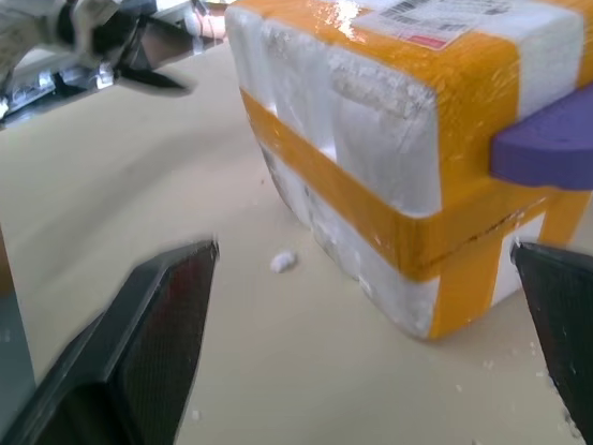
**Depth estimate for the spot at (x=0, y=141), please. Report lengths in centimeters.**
It's about 72.5 centimeters away.

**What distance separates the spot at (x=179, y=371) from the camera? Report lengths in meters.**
It's roughly 0.077 meters from the lens.

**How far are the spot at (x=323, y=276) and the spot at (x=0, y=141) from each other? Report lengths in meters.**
That's roughly 0.672 meters.

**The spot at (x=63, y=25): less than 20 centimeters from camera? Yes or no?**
no

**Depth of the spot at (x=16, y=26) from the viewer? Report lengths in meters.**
Approximately 0.413 meters.

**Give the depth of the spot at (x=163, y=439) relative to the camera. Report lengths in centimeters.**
Around 7.0 centimeters.

